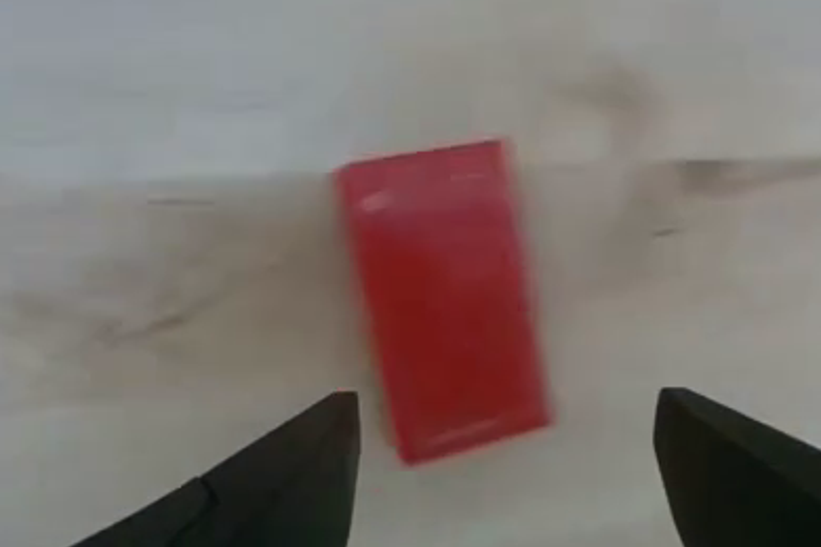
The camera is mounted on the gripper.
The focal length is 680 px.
Can you estimate how long the red block at <430, 209> is?
I make the red block at <430, 209> about 6.2 centimetres.
Quick check: width of the red block at <430, 209>?
I'd put it at 3.4 centimetres.
